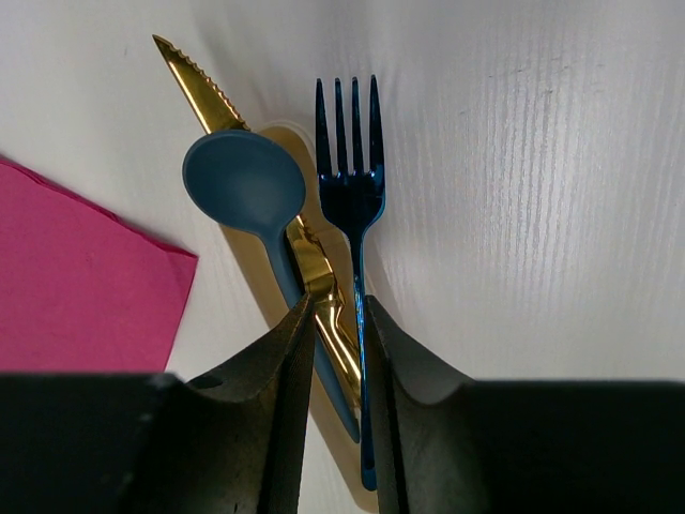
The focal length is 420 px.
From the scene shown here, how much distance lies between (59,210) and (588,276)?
0.242 meters

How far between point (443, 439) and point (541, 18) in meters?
0.151

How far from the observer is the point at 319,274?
0.172 meters

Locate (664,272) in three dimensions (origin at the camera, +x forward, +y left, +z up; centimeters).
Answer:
(16.8, -12.9, -0.6)

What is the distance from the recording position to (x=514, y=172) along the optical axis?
0.162m

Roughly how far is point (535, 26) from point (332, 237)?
10.5 centimetres

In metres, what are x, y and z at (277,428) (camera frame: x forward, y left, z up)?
(0.068, 0.011, -0.028)

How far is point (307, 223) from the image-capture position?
0.170m

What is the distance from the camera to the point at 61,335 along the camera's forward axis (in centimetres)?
23.3

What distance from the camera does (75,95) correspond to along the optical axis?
178 millimetres

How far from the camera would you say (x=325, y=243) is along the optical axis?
17.5 cm

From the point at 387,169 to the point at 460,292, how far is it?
63 millimetres

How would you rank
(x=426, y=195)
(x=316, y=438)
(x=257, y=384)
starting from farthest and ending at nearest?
(x=316, y=438) > (x=426, y=195) > (x=257, y=384)

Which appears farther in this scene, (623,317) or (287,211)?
(623,317)

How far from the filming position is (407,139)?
0.163m

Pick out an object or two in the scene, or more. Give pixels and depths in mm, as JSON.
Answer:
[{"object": "yellow knife", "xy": [204, 90], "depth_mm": 144}, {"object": "blue spoon", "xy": [244, 182], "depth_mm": 143}, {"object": "blue fork", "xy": [352, 193], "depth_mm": 153}]

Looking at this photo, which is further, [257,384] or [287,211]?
[287,211]

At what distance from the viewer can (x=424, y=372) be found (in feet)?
0.273
